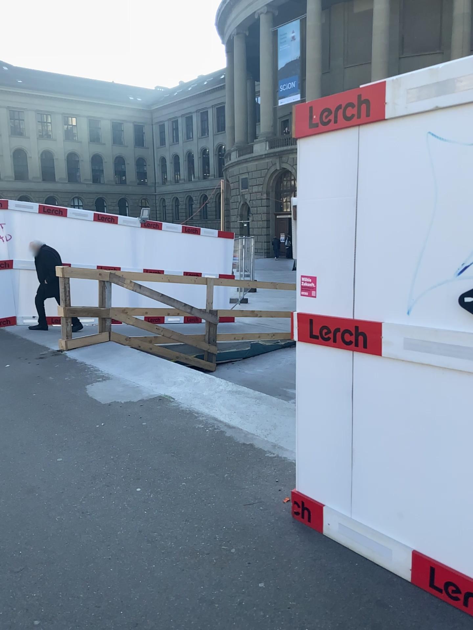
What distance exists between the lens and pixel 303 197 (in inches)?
98.2

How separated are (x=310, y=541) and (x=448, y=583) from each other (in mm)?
670

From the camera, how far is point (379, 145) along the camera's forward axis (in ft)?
7.17

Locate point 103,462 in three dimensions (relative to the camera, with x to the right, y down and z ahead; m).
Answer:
(-0.88, 1.03, 3.46)

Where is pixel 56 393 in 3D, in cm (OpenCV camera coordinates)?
(-166, 80, 484)

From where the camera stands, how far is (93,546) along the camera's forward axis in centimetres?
257

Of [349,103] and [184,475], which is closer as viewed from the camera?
[349,103]

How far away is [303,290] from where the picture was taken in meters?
2.59

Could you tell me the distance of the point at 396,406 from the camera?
223cm

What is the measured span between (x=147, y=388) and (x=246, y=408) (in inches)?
41.7

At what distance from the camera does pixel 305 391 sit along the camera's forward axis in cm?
266

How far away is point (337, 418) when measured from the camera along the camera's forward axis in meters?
2.51

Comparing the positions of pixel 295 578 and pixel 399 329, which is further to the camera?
pixel 295 578

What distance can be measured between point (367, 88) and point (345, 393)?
4.41 feet

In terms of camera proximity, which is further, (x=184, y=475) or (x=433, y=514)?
(x=184, y=475)

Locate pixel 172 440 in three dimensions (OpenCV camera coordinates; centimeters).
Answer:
(-46, 96, 380)

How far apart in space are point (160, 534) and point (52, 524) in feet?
2.00

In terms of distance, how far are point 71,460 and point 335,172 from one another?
254 cm

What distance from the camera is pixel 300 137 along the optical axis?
97.4 inches

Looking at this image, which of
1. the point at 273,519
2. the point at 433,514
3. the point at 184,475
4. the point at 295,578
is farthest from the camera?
the point at 184,475

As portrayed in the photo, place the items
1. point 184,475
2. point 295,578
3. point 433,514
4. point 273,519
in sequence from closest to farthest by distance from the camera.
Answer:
point 433,514, point 295,578, point 273,519, point 184,475

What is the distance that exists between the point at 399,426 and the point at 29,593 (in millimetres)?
1754

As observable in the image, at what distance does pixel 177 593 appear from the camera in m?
2.23
